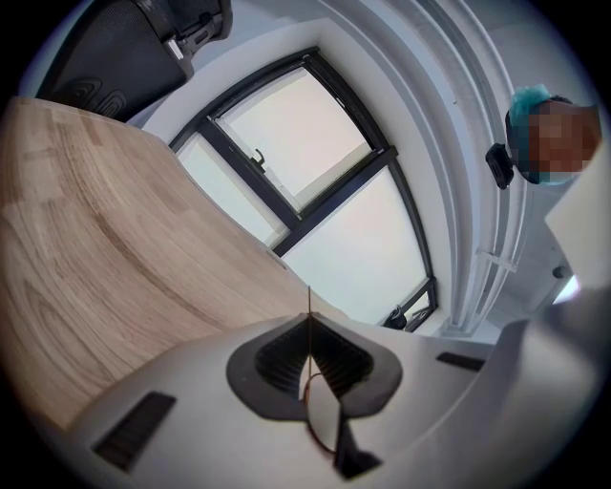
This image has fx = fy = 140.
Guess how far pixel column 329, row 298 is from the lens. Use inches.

around 47.6 in

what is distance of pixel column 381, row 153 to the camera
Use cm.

around 81.3 cm

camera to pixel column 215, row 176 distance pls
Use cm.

around 69.9 cm

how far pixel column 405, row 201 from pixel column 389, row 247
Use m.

around 0.428 m

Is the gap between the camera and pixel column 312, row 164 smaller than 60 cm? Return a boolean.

false

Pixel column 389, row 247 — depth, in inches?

around 46.7 in

